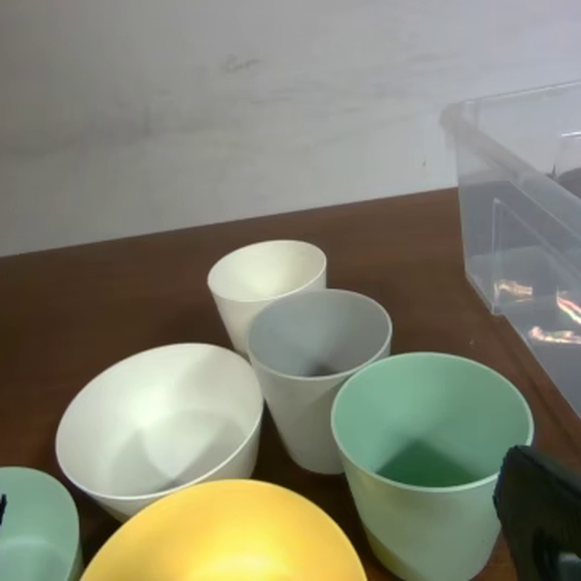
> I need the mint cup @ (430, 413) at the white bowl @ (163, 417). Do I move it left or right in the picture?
left
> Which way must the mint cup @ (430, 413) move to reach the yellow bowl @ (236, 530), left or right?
left
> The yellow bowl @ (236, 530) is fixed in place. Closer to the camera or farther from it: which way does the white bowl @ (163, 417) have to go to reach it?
closer
